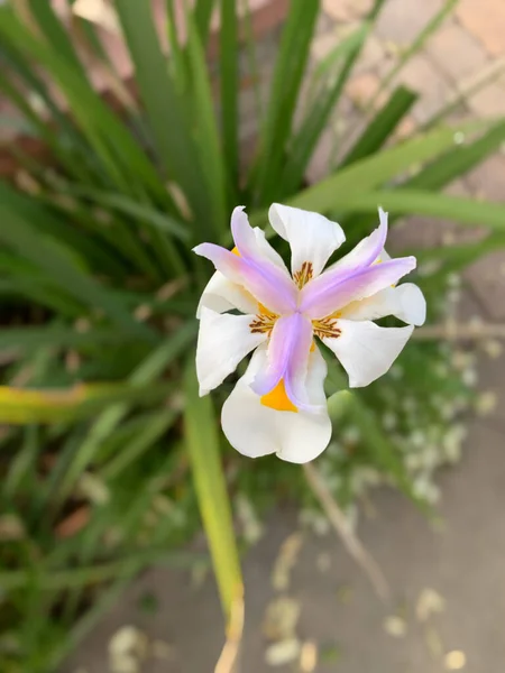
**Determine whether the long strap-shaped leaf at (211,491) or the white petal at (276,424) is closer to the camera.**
the white petal

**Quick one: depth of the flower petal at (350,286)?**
31.9 centimetres

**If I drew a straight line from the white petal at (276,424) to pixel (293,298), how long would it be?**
4.2 centimetres

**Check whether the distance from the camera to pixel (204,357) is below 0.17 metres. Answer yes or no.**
no

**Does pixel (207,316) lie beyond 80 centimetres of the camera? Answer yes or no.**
no

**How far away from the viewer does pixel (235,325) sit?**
32.6 centimetres

